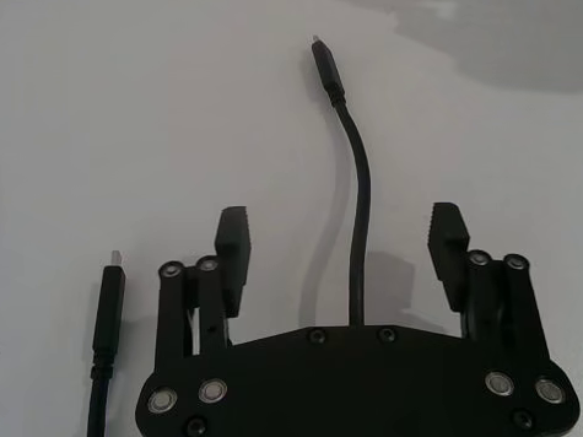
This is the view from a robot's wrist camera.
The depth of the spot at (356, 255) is 19cm.
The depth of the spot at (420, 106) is 24cm.
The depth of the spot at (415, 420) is 10cm.
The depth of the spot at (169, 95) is 26cm.
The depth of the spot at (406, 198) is 21cm.
